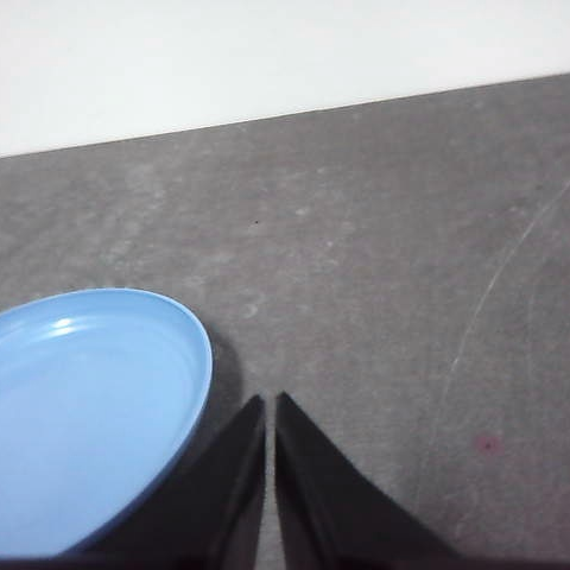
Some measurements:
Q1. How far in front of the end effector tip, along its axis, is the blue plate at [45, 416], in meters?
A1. 0.150

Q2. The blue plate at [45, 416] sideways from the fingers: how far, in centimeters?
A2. left: 12.5

